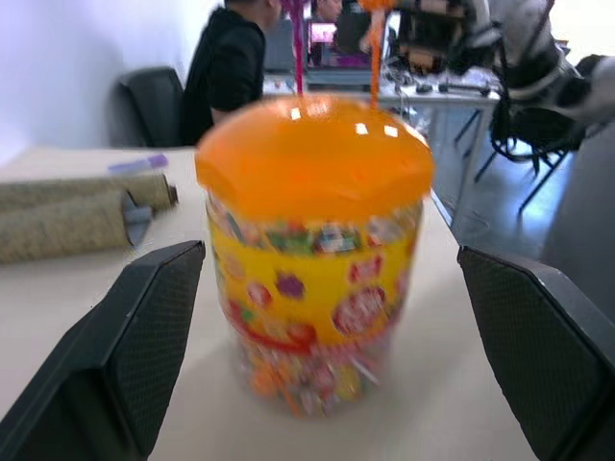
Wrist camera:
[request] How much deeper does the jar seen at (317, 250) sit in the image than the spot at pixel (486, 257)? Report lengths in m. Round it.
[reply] Around 0.09 metres
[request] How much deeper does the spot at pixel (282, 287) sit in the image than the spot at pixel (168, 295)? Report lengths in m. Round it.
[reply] Around 0.11 metres
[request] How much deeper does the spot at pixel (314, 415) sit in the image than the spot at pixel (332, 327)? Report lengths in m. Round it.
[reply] Around 0.05 metres
